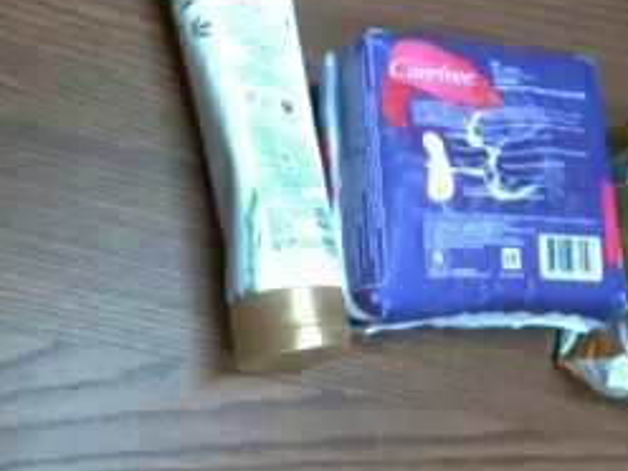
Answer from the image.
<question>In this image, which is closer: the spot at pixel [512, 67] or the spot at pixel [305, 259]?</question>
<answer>The spot at pixel [305, 259].</answer>
